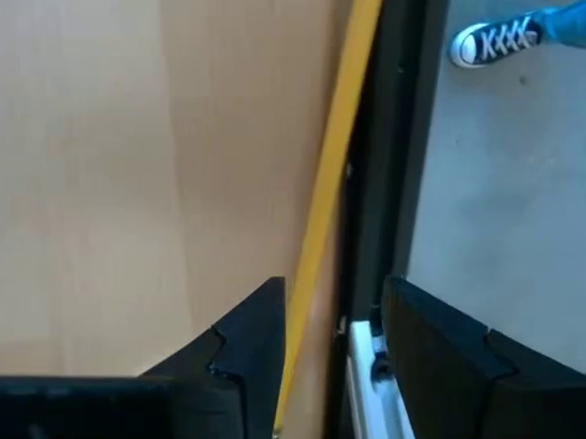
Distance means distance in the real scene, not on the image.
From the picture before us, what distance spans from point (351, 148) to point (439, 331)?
0.207 feet

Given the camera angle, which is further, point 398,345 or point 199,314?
point 199,314

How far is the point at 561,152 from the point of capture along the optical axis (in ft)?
0.457

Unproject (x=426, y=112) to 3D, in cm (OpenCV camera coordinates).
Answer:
(3.8, -3.1, 11.6)

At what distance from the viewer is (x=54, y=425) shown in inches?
1.41

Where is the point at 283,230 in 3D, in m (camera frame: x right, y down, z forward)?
(-0.003, 0.004, 0.134)

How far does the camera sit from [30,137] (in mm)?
109

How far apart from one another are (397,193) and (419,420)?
0.217 ft

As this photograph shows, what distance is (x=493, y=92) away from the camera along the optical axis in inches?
4.98

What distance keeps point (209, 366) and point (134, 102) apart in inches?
3.16

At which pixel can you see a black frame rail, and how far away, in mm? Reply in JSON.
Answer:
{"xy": [385, 144], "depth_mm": 117}

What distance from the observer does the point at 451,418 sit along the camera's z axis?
0.066 m

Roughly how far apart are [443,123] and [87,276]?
0.404 feet

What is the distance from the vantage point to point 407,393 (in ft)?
0.275

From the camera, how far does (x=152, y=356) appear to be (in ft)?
0.472

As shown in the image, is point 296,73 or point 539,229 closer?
point 296,73

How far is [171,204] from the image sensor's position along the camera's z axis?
0.123m
